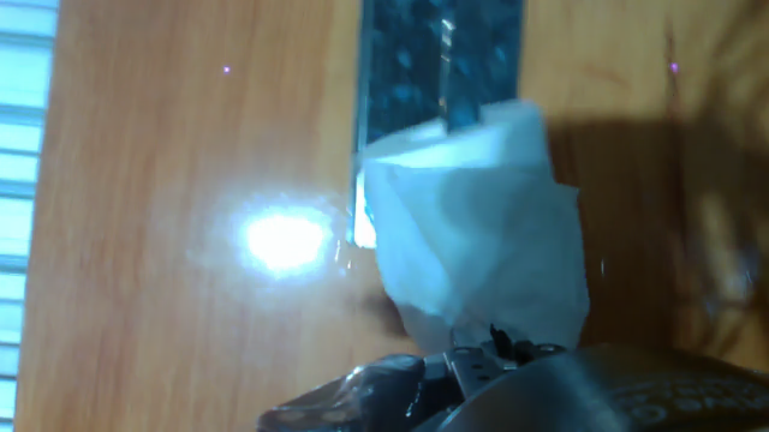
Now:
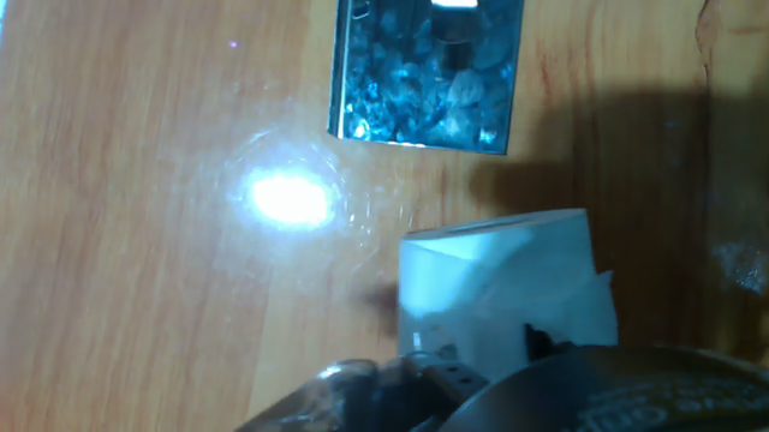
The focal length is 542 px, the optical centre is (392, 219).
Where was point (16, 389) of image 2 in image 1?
out of view
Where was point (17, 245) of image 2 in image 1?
[60, 360]
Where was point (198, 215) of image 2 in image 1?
[228, 317]
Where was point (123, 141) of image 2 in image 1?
[154, 255]
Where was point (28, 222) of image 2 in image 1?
[69, 338]
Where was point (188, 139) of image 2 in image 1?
[214, 249]
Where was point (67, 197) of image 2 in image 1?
[105, 311]
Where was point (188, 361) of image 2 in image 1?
out of view
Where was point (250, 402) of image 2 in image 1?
out of view
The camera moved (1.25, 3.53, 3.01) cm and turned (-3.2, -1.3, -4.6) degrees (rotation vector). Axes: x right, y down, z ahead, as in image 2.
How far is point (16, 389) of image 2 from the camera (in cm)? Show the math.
In image 1: out of view, so can't triangulate
Depth: about 30.7 cm
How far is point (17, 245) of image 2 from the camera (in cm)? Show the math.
In image 1: (60, 360)
Lens distortion: small
Without the rotation = (60, 360) rotated by (3.2, 1.3, 4.6) degrees = (72, 301)
Disparity in y = 301 - 245 = 56 px
Pixels from centre = 301 - 219 = 82 px
Depth = (focal length * move down - pixels from centre * move ahead) / disparity = (542 * 3.53 - 82 * 3.01) / 56 = (1913.26 - 246.82) / 56 = 1666.44 / 56 = 29.8 cm
